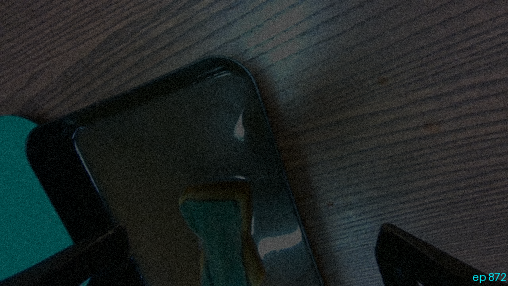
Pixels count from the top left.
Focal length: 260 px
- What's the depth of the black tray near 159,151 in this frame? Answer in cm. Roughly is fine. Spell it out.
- Twenty-two centimetres
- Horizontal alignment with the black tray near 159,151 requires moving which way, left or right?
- Left
